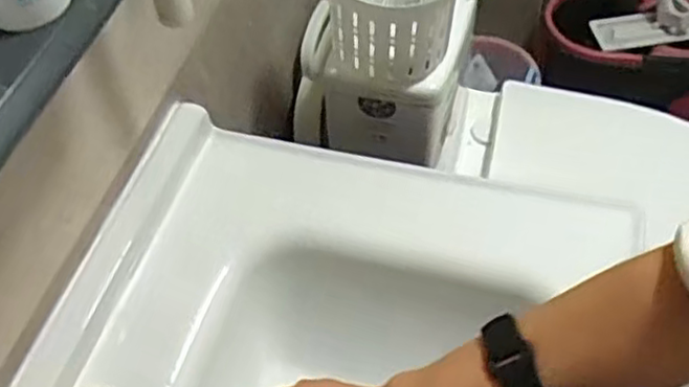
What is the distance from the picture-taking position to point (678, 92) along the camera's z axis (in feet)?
5.743

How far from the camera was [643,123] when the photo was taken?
1.282m

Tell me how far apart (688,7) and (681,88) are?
0.639 ft

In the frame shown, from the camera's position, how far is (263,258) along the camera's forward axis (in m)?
0.754

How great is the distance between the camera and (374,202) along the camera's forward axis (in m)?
0.750

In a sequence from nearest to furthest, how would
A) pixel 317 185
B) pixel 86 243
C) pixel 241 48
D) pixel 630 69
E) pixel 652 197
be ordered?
pixel 86 243 → pixel 317 185 → pixel 241 48 → pixel 652 197 → pixel 630 69

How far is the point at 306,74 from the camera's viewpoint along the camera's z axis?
3.615 ft

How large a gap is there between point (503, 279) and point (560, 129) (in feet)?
2.335

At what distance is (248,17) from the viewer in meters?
0.962

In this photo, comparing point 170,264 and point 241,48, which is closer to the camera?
point 170,264

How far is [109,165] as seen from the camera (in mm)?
698

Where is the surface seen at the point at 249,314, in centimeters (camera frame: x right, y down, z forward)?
(-10.1, 13.1, 78.7)

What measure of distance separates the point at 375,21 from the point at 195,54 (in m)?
0.209

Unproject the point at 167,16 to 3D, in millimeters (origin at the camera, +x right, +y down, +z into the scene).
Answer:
(-144, -145, 595)

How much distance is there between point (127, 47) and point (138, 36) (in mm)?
16

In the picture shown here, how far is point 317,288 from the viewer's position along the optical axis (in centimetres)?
75.9

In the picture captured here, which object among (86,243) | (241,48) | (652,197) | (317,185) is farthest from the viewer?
(652,197)

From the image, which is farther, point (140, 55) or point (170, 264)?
point (170, 264)

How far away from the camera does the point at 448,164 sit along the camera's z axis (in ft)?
4.465

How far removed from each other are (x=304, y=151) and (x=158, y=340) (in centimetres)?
25.6

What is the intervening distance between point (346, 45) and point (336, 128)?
15.4cm

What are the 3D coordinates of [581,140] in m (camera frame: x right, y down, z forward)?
(0.445, -0.099, 1.330)
